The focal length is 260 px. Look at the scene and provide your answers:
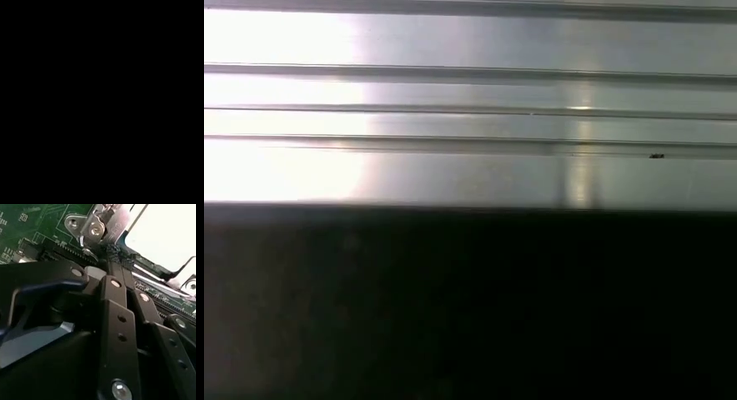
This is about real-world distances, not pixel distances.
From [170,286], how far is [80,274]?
7.2 centimetres

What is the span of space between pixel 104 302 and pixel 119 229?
0.06m

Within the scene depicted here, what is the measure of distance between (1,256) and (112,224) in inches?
2.81

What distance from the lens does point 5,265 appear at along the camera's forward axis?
93mm

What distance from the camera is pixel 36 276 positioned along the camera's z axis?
9.6cm

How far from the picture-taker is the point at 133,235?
0.14 m

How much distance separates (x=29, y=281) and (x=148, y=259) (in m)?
0.08

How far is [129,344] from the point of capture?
0.08 meters

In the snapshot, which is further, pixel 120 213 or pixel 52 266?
pixel 120 213

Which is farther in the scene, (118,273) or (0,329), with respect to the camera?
(118,273)

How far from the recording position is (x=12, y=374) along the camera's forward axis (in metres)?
0.06

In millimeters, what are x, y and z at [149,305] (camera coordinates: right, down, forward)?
(23, 2, 120)

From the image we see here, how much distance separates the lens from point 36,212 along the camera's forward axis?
0.463 feet

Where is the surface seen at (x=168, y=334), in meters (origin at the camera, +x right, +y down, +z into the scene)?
(0.026, 0.012, 0.099)

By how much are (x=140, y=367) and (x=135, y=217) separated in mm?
81

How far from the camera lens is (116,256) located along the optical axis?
0.474 feet

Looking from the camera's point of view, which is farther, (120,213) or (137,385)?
(120,213)

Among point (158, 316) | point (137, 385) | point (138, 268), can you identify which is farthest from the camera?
point (138, 268)

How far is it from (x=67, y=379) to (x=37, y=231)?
0.334ft

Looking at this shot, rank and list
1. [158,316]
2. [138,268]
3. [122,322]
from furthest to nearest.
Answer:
[138,268] → [158,316] → [122,322]

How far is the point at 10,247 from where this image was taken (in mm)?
153

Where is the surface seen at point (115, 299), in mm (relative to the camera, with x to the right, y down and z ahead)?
(7, -1, 104)

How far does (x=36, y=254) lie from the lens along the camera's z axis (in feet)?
0.45
